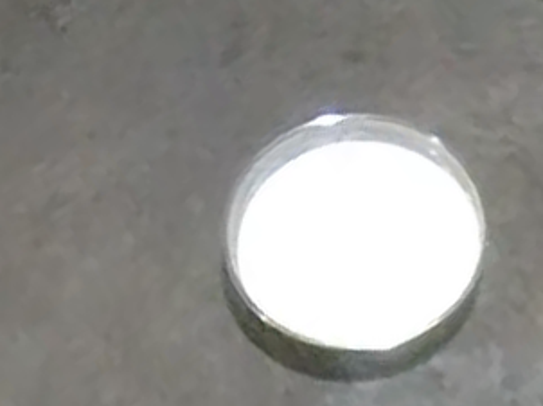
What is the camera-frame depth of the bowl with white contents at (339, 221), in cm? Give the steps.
Opposite edges: (224, 235), (487, 235)
True size parallel to the image plane ≈ 32.1 cm
Size in pixels = 487 − 224 = 263 px
Focal length ≈ 1190 px
Depth = focal length × true size ÷ size in pixels = 1190 × 32.1 ÷ 263 = 145.2 cm
